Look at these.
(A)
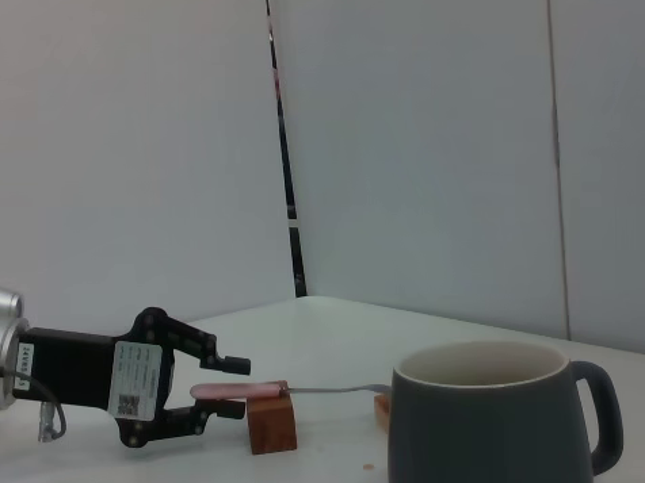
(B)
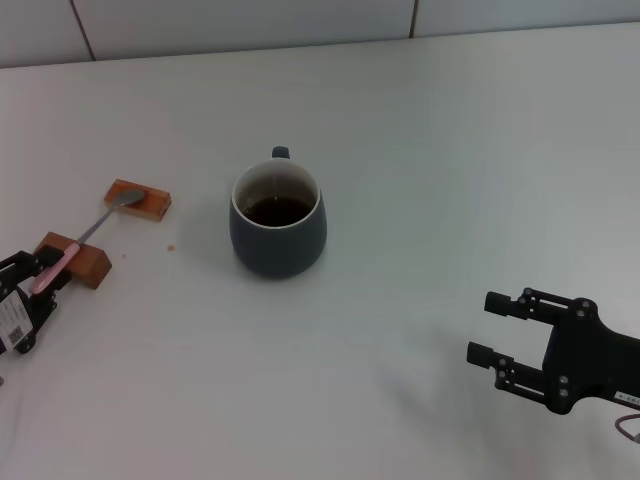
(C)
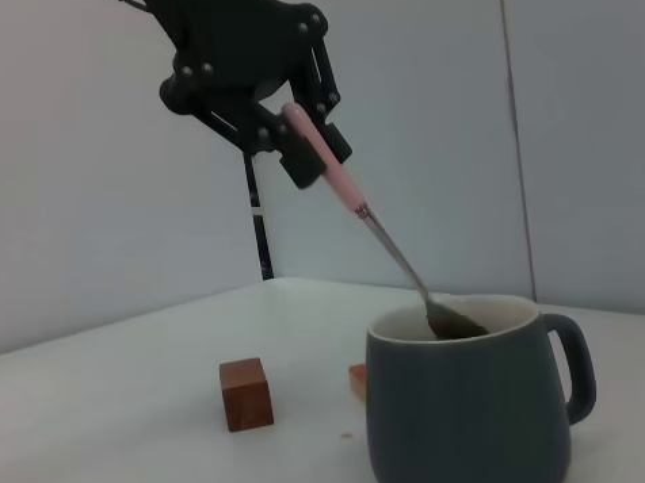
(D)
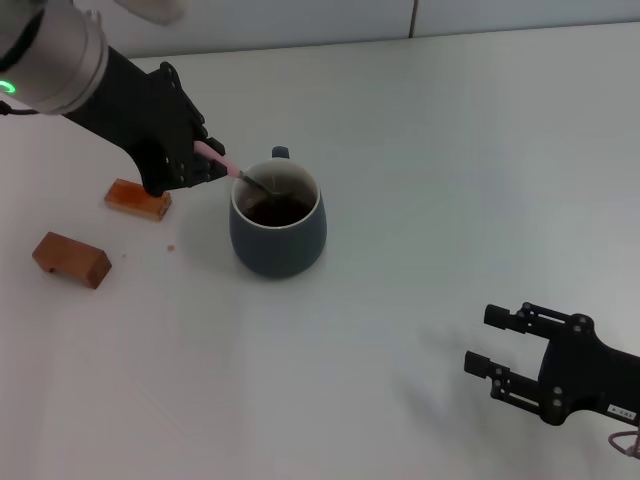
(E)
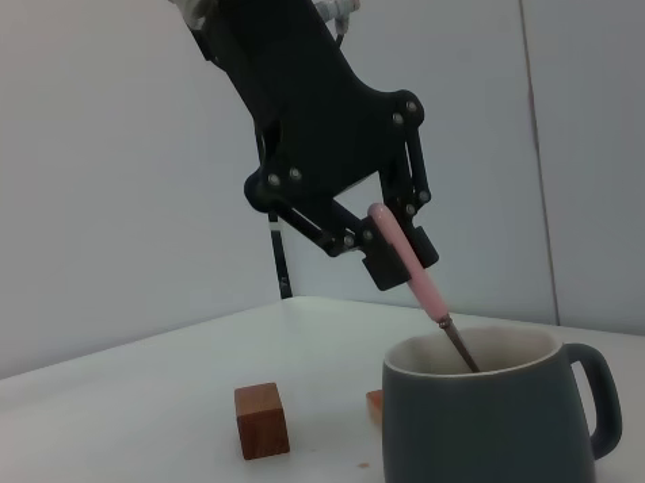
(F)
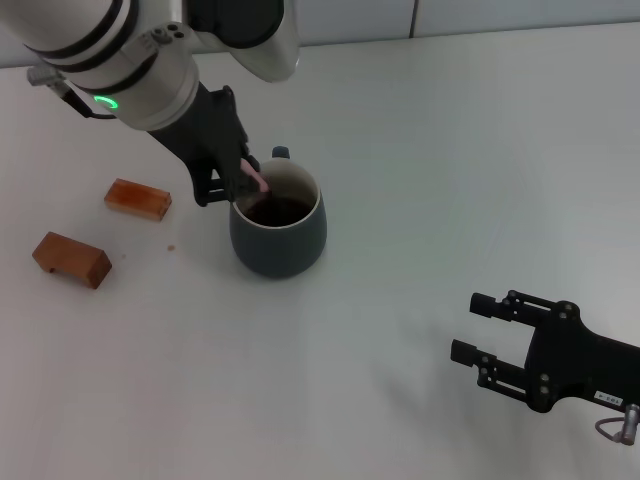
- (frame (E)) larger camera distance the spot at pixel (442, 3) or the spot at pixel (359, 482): The spot at pixel (442, 3)
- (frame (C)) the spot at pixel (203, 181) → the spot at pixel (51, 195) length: 18.0 cm
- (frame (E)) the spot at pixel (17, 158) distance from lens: 85.6 cm
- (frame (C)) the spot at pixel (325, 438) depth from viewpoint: 48.7 cm
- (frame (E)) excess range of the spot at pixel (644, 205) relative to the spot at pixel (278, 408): 11.7 cm
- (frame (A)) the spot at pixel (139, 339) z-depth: 52.3 cm
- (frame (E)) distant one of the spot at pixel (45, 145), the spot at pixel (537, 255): The spot at pixel (45, 145)
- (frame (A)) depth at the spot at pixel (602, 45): 65.0 cm
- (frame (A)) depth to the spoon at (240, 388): 56.1 cm
